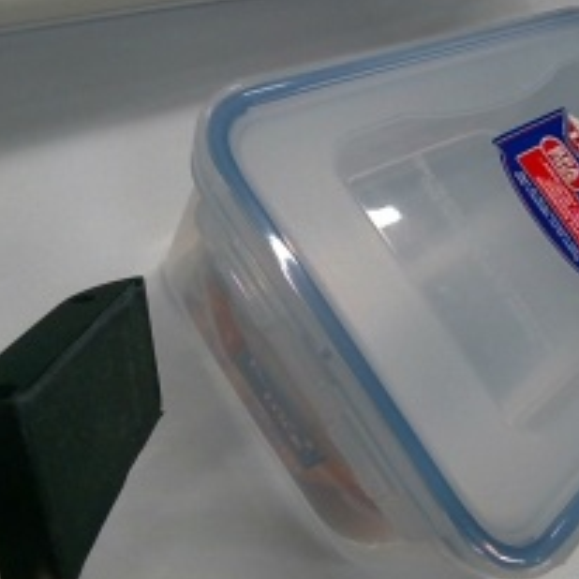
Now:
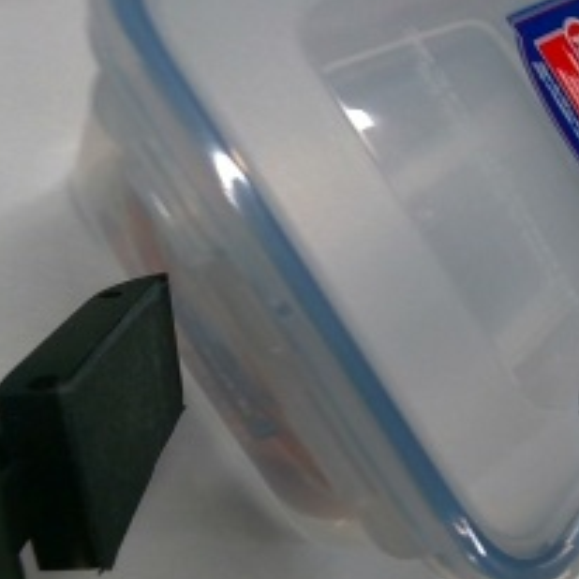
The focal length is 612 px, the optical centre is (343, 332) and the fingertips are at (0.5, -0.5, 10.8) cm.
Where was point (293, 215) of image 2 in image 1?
[332, 288]
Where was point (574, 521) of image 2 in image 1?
[558, 520]
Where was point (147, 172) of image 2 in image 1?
[231, 261]
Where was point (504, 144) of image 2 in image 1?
[491, 234]
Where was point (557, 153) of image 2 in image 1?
[536, 239]
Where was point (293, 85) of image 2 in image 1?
[331, 197]
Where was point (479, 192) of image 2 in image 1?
[472, 270]
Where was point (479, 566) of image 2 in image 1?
[479, 551]
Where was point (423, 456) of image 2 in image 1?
[431, 458]
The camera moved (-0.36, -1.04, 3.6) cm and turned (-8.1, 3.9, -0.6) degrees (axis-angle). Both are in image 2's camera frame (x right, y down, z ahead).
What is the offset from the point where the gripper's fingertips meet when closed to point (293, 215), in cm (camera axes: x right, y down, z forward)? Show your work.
In image 1: (332, 288)
Lens distortion: small
Without the rotation = (332, 288) rotated by (8.1, -3.9, 0.6) degrees = (290, 199)
Disparity in y = 199 - 215 = -16 px
Pixels from centre = 199 - 332 = -133 px
Depth = (focal length * move down - pixels from centre * move ahead) / disparity = (612 * (-1.04) - (-133) * 3.6) / (-16) = (-636.48 - (-478.8)) / (-16) = -157.68 / (-16) = 9.9 cm
Right of the camera = (x - centre x) * depth / focal length = (293 - 343) * 9.9 / 612 = -0.8 cm
Down from the camera = (y - centre y) * depth / focal length = (215 - 332) * 9.9 / 612 = -1.9 cm
Offset = (right, down, depth) - fingertips = (-0.8, -1.9, 9.9) - (0.5, -0.5, 10.8) = (-1.3, -1.4, -0.9) cm
Is that point where the fingertips would close? maybe
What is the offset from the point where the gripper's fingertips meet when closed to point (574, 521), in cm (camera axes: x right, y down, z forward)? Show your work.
In image 1: (558, 520)
Lens distortion: small
Without the rotation = (558, 520) rotated by (8.1, -3.9, 0.6) degrees = (505, 428)
Disparity in y = 428 - 521 = -93 px
Pixels from centre = 428 - 332 = 96 px
Depth = (focal length * move down - pixels from centre * move ahead) / disparity = (612 * (-1.04) - 96 * 3.6) / (-93) = (-636.48 - 345.6) / (-93) = -982.08 / (-93) = 10.6 cm
Right of the camera = (x - centre x) * depth / focal length = (574 - 343) * 10.6 / 612 = 4.0 cm
Down from the camera = (y - centre y) * depth / focal length = (521 - 332) * 10.6 / 612 = 3.3 cm
Offset = (right, down, depth) - fingertips = (4.0, 3.3, 10.6) - (0.5, -0.5, 10.8) = (3.5, 3.8, -0.2) cm
Is that point where the fingertips would close? no
